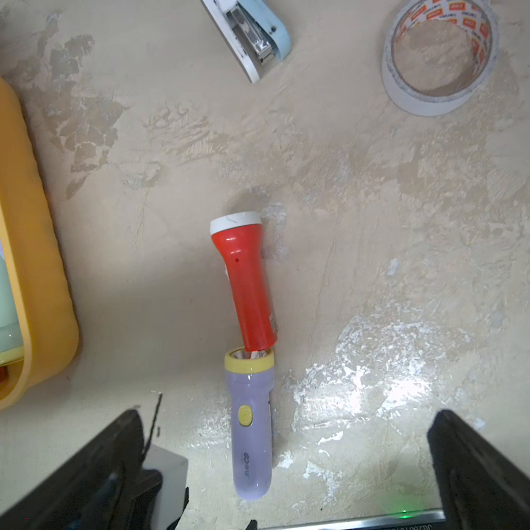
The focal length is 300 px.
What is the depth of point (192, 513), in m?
0.31
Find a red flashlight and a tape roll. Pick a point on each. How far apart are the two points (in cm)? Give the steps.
Red flashlight: pixel (236, 230), depth ~ 25.8 cm
Tape roll: pixel (483, 20), depth ~ 24.8 cm
Offset across the image ~ 26.4 cm
Depth offset = 25.8 - 24.8 = 1.0 cm
Straight-line distance = sqrt(offset across the image**2 + depth offset**2) = sqrt(26.4**2 + 1.0**2) = 26.4 cm
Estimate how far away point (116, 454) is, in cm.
8.2
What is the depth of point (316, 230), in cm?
29.3
